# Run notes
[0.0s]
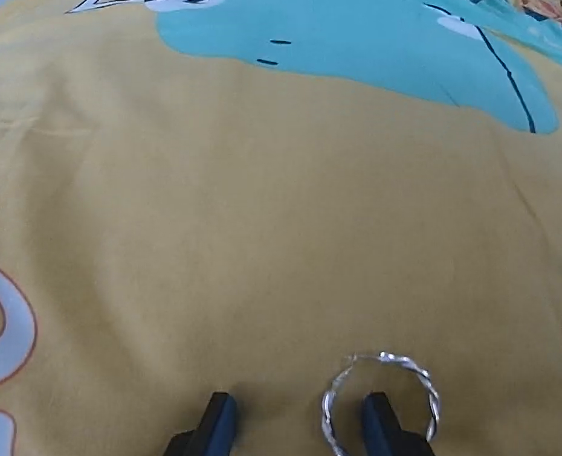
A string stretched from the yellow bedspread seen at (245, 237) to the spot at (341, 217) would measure 3.6 cm.
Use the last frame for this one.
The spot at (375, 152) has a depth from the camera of 15.8 cm.
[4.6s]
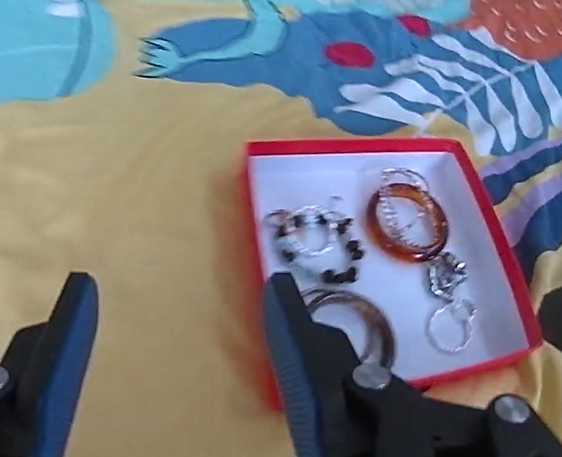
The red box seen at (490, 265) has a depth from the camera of 38.4 cm.
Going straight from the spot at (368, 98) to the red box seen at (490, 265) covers 20.7 cm.
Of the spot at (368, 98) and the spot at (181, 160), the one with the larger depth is the spot at (368, 98).
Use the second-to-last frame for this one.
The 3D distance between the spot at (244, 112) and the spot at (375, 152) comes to 6.3 cm.
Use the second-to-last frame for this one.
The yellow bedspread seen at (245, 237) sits 13.0 cm from the camera.
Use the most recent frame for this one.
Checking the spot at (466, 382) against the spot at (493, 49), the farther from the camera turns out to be the spot at (493, 49).
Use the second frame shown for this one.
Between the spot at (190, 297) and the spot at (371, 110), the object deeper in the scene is the spot at (371, 110).
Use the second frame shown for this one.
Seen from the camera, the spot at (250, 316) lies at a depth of 33.6 cm.
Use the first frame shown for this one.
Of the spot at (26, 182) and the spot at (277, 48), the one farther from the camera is the spot at (277, 48).
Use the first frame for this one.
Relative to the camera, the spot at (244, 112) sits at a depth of 17.1 cm.
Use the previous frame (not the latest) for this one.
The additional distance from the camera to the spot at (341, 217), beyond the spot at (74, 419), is 4.6 cm.
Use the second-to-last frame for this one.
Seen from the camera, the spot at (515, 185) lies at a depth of 15.5 cm.
